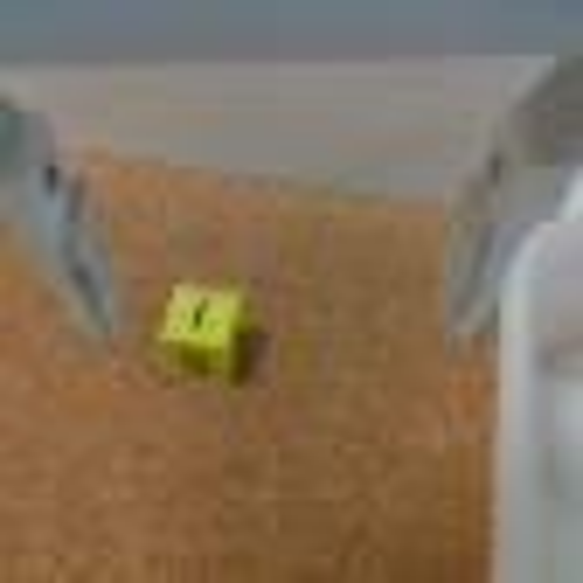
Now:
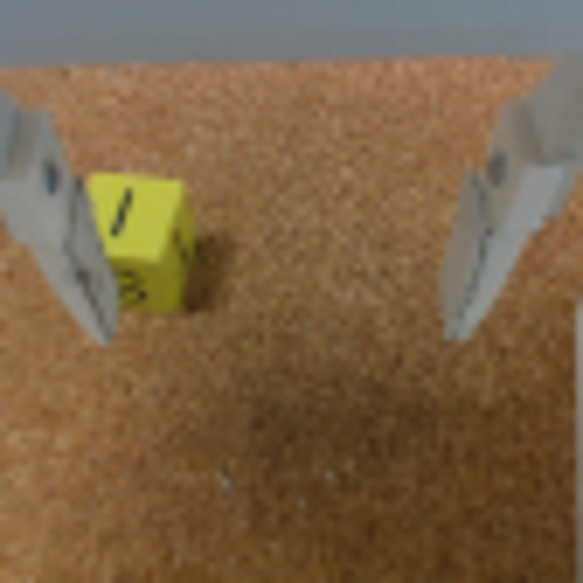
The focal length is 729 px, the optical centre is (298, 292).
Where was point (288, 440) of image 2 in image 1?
[306, 470]
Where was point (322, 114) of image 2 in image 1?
[329, 244]
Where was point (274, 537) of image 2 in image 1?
[297, 534]
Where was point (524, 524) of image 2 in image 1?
[463, 529]
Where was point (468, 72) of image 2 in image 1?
[430, 220]
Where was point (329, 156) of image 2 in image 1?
[333, 275]
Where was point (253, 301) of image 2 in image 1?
[279, 376]
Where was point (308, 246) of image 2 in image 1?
[318, 339]
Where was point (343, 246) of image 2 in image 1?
[342, 340]
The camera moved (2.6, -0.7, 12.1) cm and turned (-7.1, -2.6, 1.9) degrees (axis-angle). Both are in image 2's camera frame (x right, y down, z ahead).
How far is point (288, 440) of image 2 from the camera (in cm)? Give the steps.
Same point in image 1: (306, 470)
Lens distortion: small
Without the rotation = (306, 470) rotated by (7.1, 2.6, -1.9) degrees = (343, 376)
Shift in y = 376 - 440 = -64 px
Pixels from centre = 376 - 292 = 84 px
Depth = (focal length * move down - pixels from centre * move ahead) / shift = (729 * (-0.7) - 84 * 12.1) / (-64) = (-510.3 - 1016.4) / (-64) = -1526.7 / (-64) = 23.9 cm
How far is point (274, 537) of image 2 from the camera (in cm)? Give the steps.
Same point in image 1: (297, 534)
Lens distortion: small
Without the rotation = (297, 534) rotated by (7.1, 2.6, -1.9) degrees = (336, 437)
Shift in y = 437 - 537 = -100 px
Pixels from centre = 437 - 292 = 145 px
Depth = (focal length * move down - pixels from centre * move ahead) / shift = (729 * (-0.7) - 145 * 12.1) / (-100) = (-510.3 - 1754.5) / (-100) = -2264.8 / (-100) = 22.6 cm
